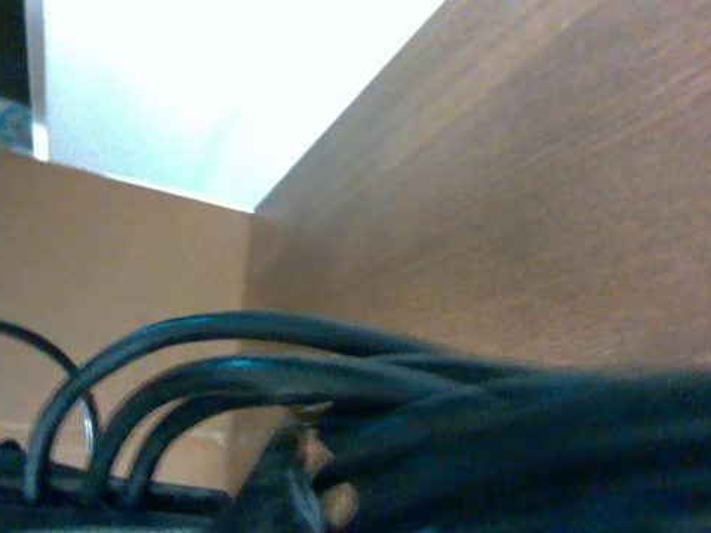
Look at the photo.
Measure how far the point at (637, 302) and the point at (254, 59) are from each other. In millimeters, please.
That's roughly 483 millimeters.

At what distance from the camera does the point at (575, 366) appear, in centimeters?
Approximately 28.7 centimeters.

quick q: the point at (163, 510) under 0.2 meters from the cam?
yes

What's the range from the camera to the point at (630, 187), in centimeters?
Roughly 28.0 centimeters from the viewpoint.

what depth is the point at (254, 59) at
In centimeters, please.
The camera is 56.3 centimeters from the point at (254, 59).

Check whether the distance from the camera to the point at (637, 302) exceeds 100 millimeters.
yes

